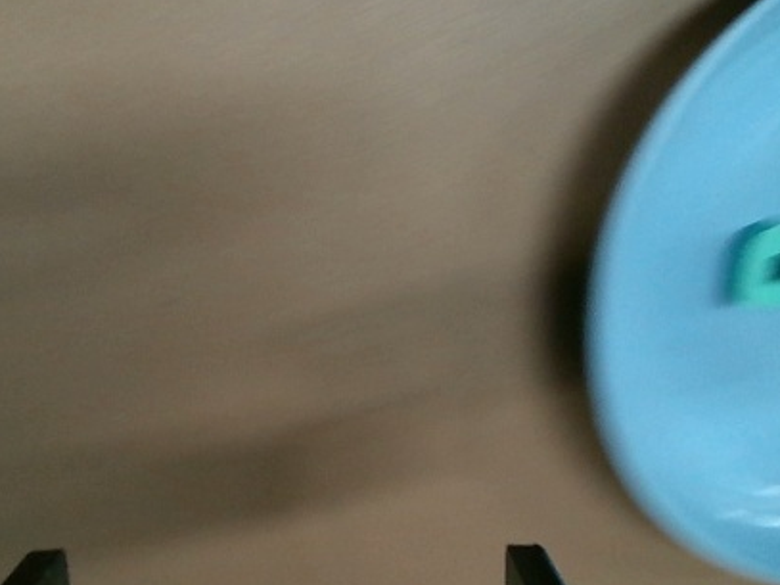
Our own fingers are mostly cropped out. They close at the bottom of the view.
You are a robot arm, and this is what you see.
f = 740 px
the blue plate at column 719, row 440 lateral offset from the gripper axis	right 13 cm
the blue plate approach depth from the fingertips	7 cm
